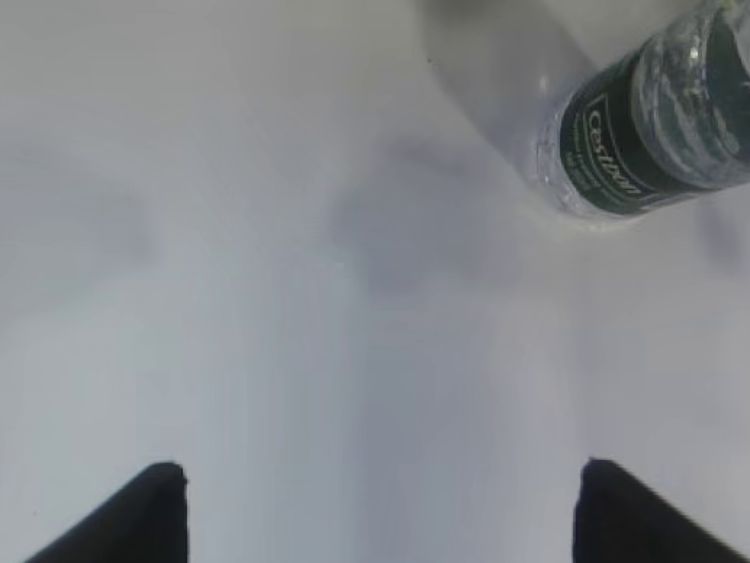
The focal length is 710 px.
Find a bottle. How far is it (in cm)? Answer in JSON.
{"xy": [721, 102], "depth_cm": 20.6}
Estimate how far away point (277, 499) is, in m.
0.291
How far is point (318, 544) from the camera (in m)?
0.294
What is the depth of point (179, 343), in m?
0.285
